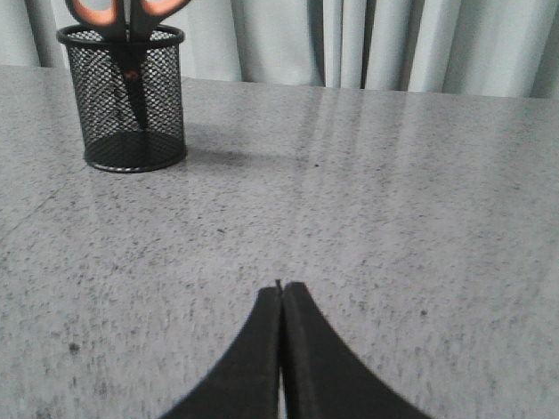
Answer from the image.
Q1. Could you estimate how far pixel (305, 31) is from the camera? Give it in centimeters. Return JSON.
A1. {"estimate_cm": 57.8}

Q2. Compute the norm of the vector from pixel (77, 30) to pixel (370, 221). Give it in centimeters. Return JSON.
A2. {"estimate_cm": 25.5}

Q3. Tell me how far it is between pixel (108, 256) and pixel (63, 186). Give it in centimeters. Return JSON.
A3. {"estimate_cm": 9.5}

Q4. Estimate the distance from the camera to pixel (233, 393). Give it in centimeters. Return JSON.
A4. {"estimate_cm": 6.9}

Q5. distance camera pixel (442, 216)
Give it in centimeters. Return JSON.
A5. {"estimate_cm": 30.8}

